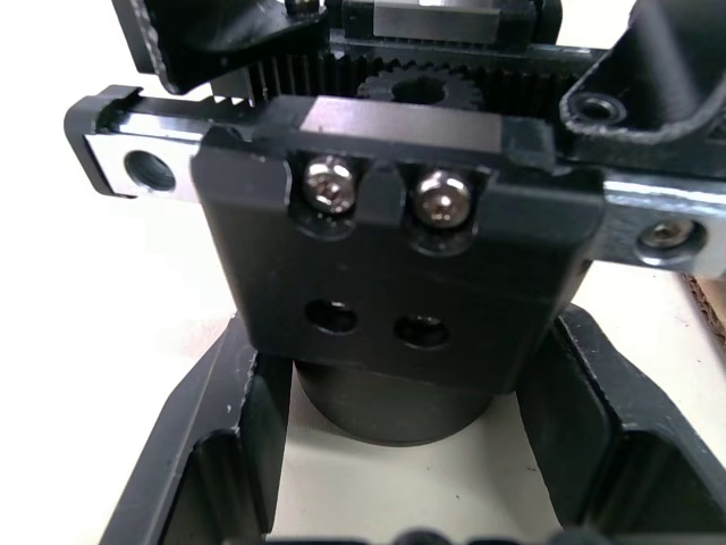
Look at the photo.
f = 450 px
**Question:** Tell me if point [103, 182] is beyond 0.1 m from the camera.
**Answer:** No.

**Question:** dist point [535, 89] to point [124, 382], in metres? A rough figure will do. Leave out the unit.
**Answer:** 0.10

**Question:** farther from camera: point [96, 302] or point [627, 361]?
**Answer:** point [96, 302]

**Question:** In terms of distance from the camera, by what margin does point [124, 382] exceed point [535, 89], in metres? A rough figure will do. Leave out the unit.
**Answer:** 0.04

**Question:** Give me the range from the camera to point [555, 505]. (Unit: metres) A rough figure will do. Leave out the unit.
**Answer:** 0.07

